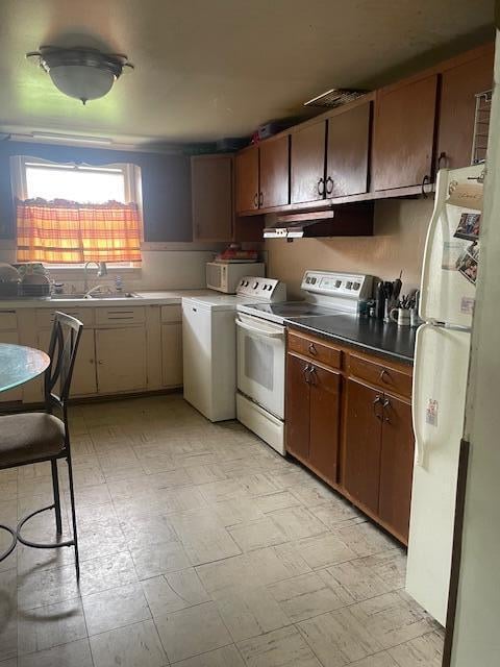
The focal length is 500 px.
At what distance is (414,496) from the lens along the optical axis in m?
1.85

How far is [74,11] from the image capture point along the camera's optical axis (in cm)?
197

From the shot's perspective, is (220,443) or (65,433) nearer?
(65,433)

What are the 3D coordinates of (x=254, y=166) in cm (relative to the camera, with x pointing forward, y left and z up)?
(402, -4, 135)

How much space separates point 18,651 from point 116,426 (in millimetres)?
2109

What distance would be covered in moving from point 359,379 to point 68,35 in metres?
2.03

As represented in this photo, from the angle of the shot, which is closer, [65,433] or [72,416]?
[65,433]

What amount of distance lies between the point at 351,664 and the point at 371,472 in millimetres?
835

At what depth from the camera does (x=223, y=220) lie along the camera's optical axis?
4535mm

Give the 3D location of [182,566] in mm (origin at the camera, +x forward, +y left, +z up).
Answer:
(2096, 284, -983)

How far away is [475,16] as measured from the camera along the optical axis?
78.4 inches

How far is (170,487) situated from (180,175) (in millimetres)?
2992

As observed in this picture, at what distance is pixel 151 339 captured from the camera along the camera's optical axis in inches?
168

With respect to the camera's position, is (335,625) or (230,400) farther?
(230,400)

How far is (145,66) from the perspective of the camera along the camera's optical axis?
8.41ft

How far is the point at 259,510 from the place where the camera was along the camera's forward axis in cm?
254

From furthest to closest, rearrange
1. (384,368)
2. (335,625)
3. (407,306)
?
(407,306), (384,368), (335,625)

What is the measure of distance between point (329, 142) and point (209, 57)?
92cm

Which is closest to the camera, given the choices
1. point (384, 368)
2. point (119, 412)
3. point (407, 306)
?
point (384, 368)

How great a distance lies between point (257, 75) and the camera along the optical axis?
272cm

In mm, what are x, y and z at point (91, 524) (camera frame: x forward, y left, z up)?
(2398, 767, -923)

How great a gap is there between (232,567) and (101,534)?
0.66m

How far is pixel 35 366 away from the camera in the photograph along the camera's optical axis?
1.94 meters
